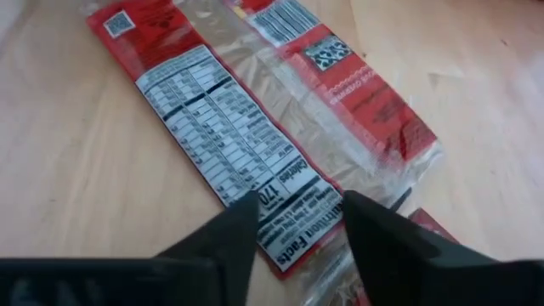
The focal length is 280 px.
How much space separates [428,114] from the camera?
16.1 cm

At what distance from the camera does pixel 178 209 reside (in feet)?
0.348

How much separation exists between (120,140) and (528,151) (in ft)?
0.729

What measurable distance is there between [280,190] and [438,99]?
4.90 inches

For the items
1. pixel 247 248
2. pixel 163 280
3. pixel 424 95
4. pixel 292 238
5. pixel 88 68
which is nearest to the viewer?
pixel 163 280

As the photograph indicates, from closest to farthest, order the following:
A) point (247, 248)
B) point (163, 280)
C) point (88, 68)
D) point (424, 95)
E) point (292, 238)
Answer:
point (163, 280) → point (247, 248) → point (292, 238) → point (88, 68) → point (424, 95)

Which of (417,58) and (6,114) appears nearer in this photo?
(6,114)

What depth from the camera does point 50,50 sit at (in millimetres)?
127

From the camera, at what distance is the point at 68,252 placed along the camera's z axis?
92mm

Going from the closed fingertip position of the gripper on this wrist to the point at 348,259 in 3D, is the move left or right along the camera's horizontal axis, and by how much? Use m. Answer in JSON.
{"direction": "right", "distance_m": 0.019}

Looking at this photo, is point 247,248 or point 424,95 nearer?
point 247,248

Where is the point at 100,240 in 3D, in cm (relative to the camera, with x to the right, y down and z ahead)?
(-6.0, 3.0, 9.6)

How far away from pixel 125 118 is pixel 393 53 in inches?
6.45

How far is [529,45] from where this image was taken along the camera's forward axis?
223 mm

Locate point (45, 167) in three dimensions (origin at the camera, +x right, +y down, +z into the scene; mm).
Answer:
(-86, 5, 103)

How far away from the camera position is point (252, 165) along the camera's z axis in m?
0.111

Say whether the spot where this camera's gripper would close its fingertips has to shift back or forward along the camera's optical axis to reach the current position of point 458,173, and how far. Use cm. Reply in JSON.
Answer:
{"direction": "forward", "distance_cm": 3.5}

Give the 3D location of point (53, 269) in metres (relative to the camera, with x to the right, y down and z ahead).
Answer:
(-0.028, 0.015, 0.035)

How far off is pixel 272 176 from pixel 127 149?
61 millimetres

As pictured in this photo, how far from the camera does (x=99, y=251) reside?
94 millimetres

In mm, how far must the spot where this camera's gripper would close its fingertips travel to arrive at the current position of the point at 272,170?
16

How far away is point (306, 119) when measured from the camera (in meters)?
0.125

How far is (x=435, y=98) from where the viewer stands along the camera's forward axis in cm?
16.8

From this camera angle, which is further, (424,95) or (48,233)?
(424,95)

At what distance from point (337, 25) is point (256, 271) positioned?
15.9cm

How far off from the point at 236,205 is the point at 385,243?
1.80 inches

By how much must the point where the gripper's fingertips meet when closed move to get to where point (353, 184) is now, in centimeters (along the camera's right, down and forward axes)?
(2.4, -0.6, 0.8)
